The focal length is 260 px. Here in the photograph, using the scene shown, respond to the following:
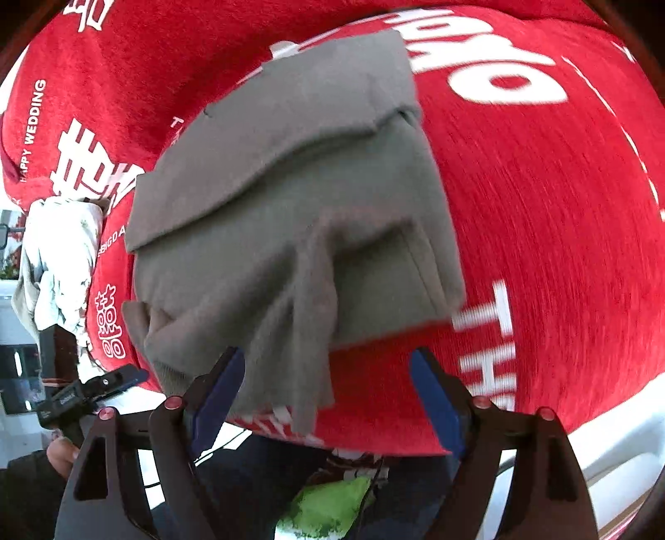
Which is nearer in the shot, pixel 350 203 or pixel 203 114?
pixel 350 203

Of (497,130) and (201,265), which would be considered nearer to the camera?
(497,130)

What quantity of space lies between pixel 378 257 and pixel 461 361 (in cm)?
8.3

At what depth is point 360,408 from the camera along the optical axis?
0.17m

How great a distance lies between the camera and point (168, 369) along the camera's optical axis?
0.20 metres

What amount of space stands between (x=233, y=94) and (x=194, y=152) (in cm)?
10.4

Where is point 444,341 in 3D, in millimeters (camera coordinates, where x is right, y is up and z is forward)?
(72, -35, 141)

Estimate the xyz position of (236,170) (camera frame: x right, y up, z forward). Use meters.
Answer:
(-0.087, 0.109, 0.219)

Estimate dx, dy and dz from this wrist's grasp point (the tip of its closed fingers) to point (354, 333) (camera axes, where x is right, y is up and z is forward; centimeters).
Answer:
(1.6, 0.6, 2.7)

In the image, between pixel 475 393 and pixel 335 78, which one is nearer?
pixel 475 393

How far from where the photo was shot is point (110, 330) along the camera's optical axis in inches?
16.08

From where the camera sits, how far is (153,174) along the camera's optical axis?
32.0cm

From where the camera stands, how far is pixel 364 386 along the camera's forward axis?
16.5cm

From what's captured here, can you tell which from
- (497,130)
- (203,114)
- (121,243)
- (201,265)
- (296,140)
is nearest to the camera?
(497,130)

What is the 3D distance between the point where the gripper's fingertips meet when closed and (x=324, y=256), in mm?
54

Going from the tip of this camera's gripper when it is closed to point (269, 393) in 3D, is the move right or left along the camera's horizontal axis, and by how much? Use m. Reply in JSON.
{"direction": "left", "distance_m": 0.045}

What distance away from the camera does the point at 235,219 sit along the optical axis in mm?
211

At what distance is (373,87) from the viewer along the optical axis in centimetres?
15.3

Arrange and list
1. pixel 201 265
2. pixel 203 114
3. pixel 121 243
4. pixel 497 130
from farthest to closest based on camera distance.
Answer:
pixel 121 243
pixel 203 114
pixel 201 265
pixel 497 130

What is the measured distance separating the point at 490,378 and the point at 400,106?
187 millimetres

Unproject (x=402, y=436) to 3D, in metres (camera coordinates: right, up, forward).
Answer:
(0.056, -0.113, 0.159)

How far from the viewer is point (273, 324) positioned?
0.572ft

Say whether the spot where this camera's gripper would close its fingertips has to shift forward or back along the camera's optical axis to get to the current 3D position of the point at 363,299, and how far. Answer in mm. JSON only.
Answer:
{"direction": "forward", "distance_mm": 26}

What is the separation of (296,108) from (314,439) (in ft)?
0.98

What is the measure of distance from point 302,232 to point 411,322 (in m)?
0.10

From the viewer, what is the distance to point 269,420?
219 mm

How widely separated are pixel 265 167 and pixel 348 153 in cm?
6.9
